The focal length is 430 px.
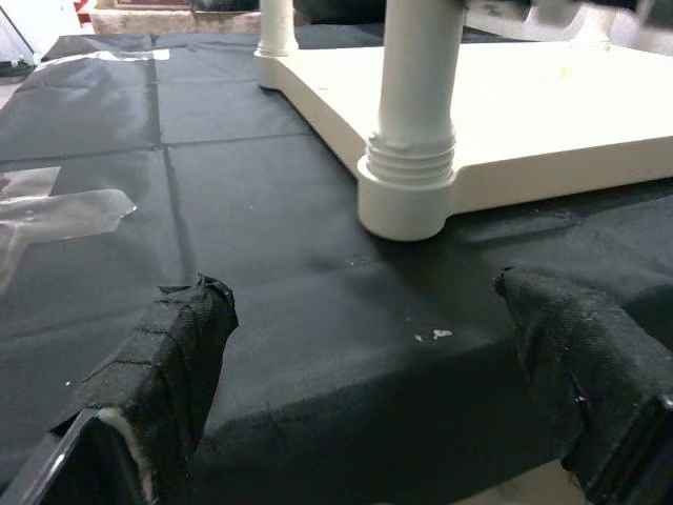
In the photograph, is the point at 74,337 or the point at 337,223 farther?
the point at 337,223

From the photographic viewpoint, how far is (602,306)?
0.245 feet

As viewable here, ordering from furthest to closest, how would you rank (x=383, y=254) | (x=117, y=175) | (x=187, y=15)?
1. (x=187, y=15)
2. (x=117, y=175)
3. (x=383, y=254)

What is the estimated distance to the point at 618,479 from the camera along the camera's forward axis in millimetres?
65

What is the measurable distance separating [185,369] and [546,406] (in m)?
0.068

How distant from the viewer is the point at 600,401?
6.7cm

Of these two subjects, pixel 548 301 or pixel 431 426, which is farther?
pixel 431 426

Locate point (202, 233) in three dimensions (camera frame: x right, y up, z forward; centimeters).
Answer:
(-7.9, 1.4, 24.9)

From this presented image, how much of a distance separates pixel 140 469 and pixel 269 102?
1.452 ft

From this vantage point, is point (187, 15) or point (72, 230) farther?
point (187, 15)

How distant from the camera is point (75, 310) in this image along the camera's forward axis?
0.193m

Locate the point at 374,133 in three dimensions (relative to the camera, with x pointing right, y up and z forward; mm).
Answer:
(19, 65, 226)

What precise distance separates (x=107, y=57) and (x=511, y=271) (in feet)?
2.248

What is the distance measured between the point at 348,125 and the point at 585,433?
0.266 m

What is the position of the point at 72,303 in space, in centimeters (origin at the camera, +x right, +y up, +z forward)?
(-12.3, -2.1, 19.7)

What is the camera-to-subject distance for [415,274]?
0.223m

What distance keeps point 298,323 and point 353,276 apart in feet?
0.142

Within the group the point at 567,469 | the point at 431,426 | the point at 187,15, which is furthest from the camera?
the point at 187,15

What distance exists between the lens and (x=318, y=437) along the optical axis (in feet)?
0.528

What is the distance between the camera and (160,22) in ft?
3.493

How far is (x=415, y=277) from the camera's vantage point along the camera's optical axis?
22.1cm

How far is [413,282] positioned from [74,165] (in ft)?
0.881

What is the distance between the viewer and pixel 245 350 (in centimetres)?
17.8
